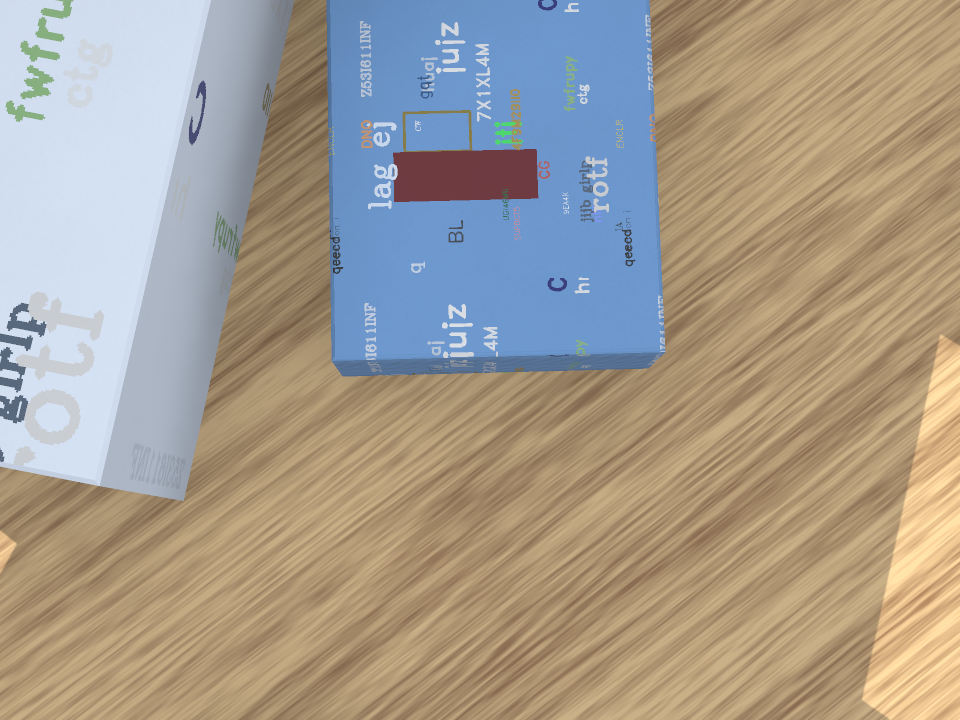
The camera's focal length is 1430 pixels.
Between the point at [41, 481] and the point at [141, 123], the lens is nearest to the point at [141, 123].
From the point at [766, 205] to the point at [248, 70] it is 11.4 centimetres.
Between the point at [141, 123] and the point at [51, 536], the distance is 10.4 centimetres.
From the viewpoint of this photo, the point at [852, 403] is 30.7 centimetres away.
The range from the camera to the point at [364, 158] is 28.5 centimetres.
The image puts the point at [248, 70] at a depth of 28.3 centimetres.
